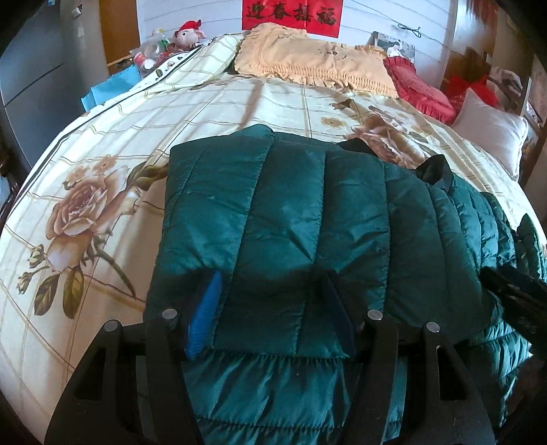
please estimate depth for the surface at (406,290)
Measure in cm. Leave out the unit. 10.1
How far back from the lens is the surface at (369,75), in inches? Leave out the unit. 23.8
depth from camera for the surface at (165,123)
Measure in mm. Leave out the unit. 325
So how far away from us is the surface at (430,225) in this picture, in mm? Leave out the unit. 123
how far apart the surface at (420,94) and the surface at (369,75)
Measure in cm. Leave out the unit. 23.3
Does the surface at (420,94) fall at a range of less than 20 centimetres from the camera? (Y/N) N
